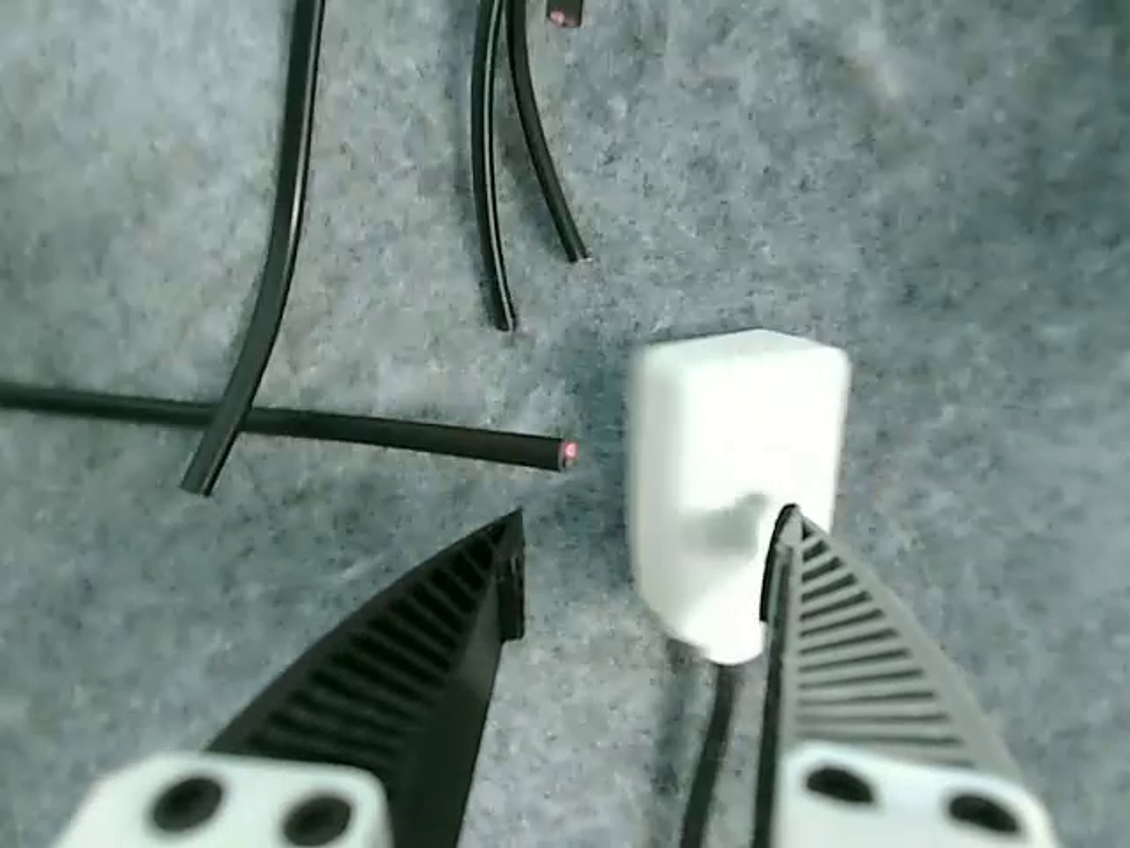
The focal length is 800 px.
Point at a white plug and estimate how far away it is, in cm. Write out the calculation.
Position in the image: (735, 416)
Opposite edges: (718, 661), (743, 333)
Span in the image = sqrt((743 - 718)**2 + (661 - 333)**2) = 329 px
True span ~ 6.1 cm
Distance = focal length * true span / span in the image = 800 * 6.1 / 329 = 14.8 cm
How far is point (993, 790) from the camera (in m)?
0.07
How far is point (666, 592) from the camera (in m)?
0.15
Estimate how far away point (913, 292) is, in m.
0.14
